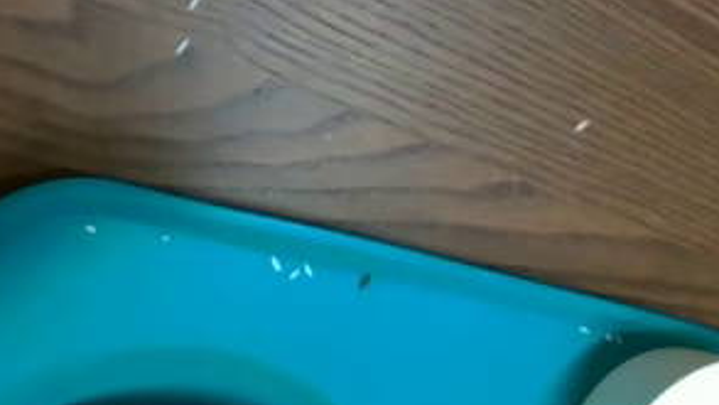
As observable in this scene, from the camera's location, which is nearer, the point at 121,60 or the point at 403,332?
the point at 121,60

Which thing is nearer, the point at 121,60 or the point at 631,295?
the point at 121,60

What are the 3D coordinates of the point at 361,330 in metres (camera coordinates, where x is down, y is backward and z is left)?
(0.051, -0.314, -0.001)

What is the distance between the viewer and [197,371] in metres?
0.295

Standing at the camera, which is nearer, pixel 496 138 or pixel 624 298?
pixel 496 138

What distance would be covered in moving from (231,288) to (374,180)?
6.7cm

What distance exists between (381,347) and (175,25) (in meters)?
0.142

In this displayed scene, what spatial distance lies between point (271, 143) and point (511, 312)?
12.6 centimetres

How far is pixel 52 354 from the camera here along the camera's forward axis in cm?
27.7

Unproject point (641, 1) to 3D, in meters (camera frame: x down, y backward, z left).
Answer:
(-0.081, -0.327, -0.115)

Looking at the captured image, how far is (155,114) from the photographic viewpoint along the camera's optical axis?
0.276 metres

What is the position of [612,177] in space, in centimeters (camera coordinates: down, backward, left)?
(-1.0, -34.0, -10.9)

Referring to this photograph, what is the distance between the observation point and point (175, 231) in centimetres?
28.3

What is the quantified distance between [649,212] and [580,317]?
0.056 m

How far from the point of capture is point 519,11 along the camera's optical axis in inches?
12.25

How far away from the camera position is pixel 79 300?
27.7 centimetres

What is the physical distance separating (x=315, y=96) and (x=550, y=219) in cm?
11.4

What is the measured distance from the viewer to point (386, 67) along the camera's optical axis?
11.76 inches

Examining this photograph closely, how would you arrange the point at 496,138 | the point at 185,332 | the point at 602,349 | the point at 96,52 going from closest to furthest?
the point at 96,52
the point at 185,332
the point at 496,138
the point at 602,349

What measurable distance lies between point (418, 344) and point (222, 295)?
3.30 inches

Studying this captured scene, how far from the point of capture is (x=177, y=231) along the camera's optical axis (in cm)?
28.3

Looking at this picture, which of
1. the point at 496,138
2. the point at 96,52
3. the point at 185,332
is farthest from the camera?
the point at 496,138

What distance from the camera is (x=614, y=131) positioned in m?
0.335
